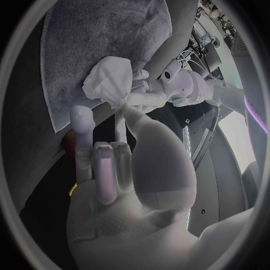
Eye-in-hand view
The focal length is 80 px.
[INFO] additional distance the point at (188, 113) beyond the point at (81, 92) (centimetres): 204.2
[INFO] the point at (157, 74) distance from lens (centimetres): 49.7
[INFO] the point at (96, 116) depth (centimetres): 29.6
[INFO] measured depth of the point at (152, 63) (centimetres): 29.7
